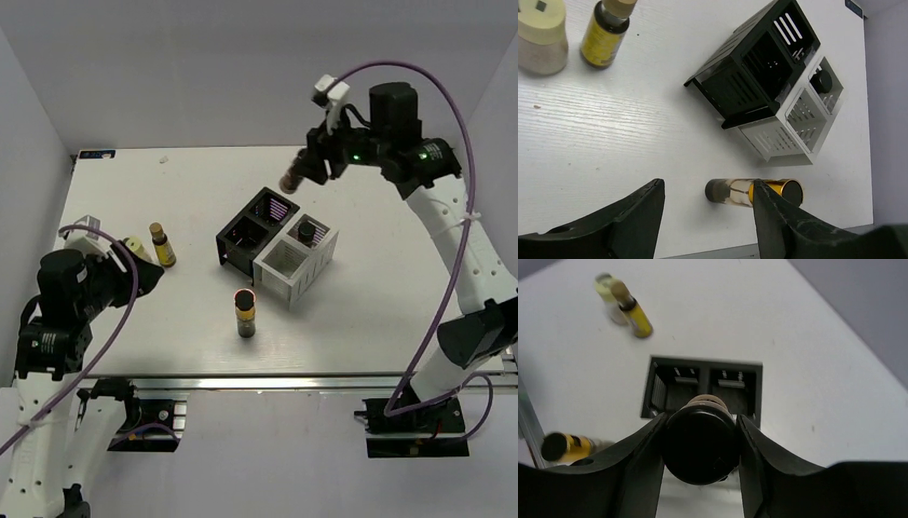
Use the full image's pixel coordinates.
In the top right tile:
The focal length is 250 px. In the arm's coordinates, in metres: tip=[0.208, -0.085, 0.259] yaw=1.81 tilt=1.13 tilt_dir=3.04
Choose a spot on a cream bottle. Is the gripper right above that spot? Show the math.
Cream bottle: at (538, 39)
Where the gripper would land: (608, 187)
Error right in the image ~ -0.094 m
Error up in the image ~ 0.141 m
Image right, in the arm's axes = (cos(yaw), sin(yaw)) = (cos(1.81), sin(1.81)) = (-0.237, 0.972)
Image up, in the arm's axes = (-sin(yaw), cos(yaw)) = (-0.972, -0.237)
Move = error right * image right + error up * image up = -0.094 * (-0.237, 0.972) + 0.141 * (-0.972, -0.237) = (-0.115, -0.125) m
New position = tip + move = (0.208, -0.085) + (-0.115, -0.125) = (0.093, -0.210) m
Length of the move = sqrt((-0.115)**2 + (-0.125)**2) = 0.170 m
Lined up (within 0.02 m)? 0.170 >= 0.02, so no
